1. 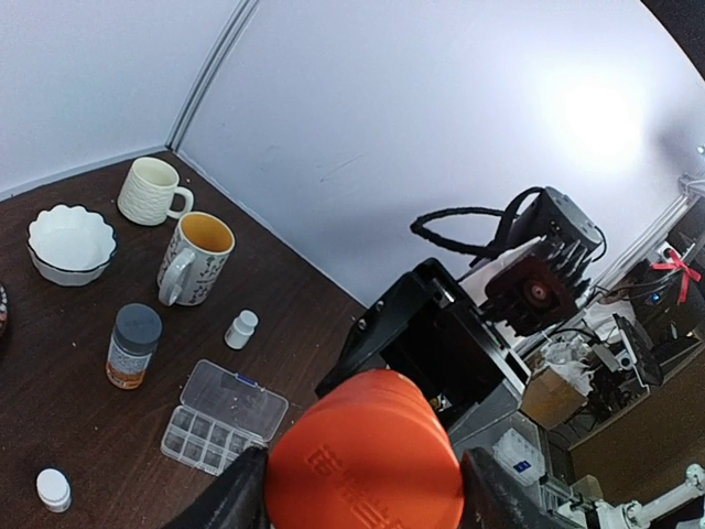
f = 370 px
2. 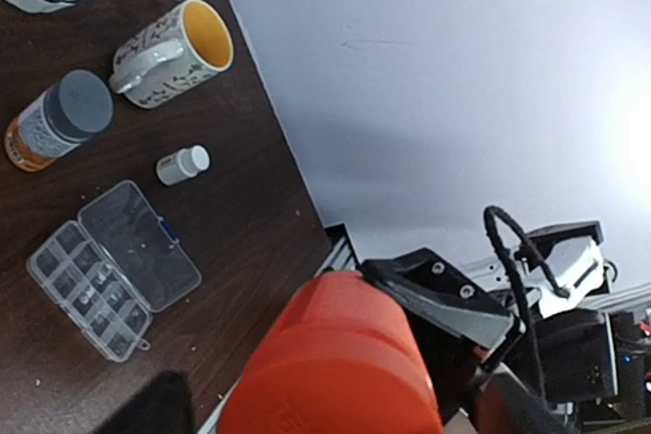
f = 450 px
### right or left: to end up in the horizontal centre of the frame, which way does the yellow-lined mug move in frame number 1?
right

